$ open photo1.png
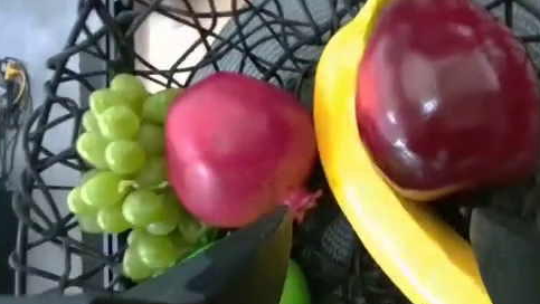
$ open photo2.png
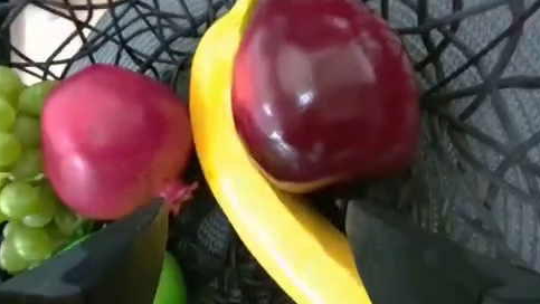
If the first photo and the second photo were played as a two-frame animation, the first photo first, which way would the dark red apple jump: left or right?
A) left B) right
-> A
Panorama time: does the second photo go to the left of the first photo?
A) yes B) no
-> B
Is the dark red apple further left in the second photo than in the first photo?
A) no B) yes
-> B
